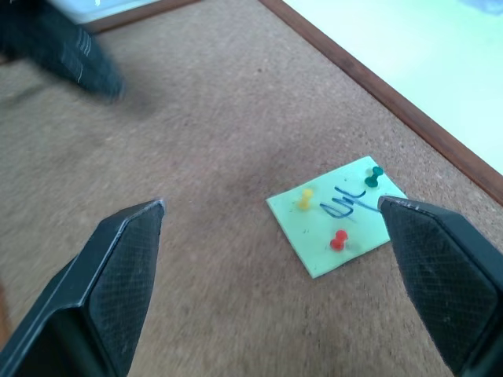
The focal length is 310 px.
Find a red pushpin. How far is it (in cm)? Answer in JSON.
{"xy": [339, 239], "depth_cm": 16.9}
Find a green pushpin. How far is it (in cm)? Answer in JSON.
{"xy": [372, 177], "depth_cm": 18.8}
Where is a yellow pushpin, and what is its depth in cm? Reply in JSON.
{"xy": [305, 199], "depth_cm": 18.3}
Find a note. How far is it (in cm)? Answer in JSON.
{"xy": [337, 213], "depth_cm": 17.9}
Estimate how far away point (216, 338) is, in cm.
14.5
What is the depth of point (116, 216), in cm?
7.9
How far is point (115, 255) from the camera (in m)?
0.068
